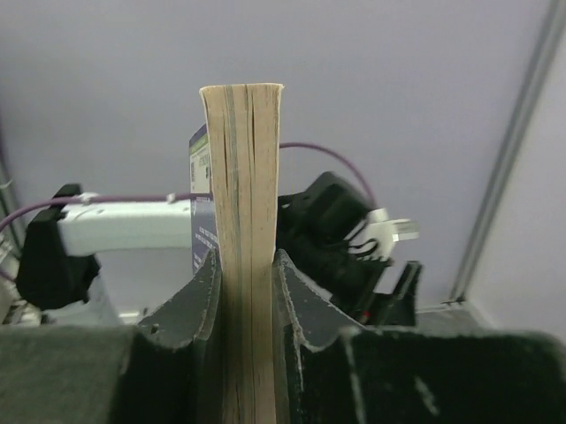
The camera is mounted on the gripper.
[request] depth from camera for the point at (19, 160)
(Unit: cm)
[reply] 67.7cm
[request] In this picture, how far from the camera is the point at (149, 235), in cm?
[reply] 41.3cm
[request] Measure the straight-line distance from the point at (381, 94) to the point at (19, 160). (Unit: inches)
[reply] 27.4in
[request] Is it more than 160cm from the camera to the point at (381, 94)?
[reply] nope
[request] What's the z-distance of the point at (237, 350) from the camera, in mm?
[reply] 116mm
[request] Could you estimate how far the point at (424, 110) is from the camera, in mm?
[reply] 771mm
